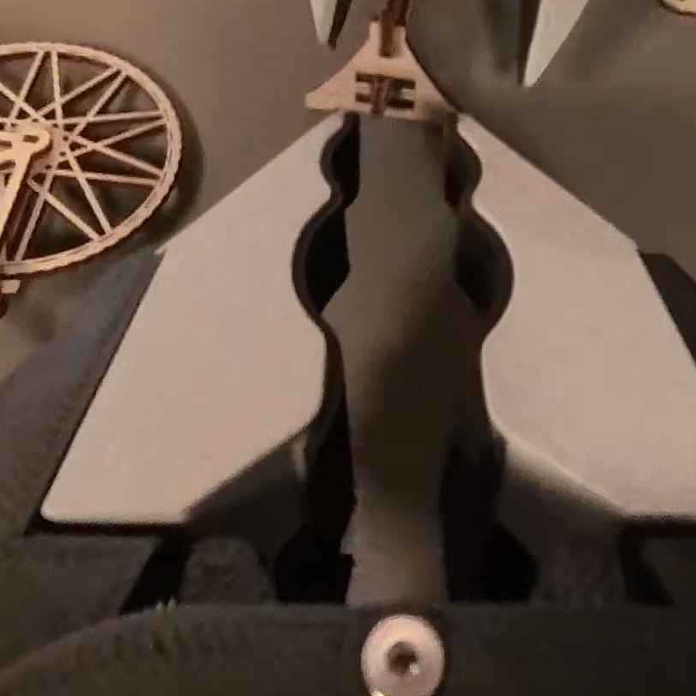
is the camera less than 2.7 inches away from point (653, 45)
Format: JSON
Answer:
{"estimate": false}
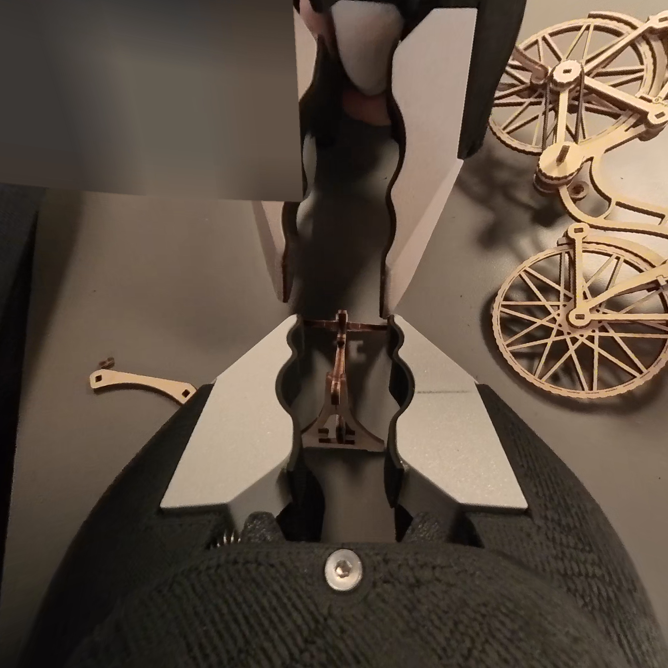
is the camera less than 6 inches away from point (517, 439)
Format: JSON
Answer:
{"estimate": true}
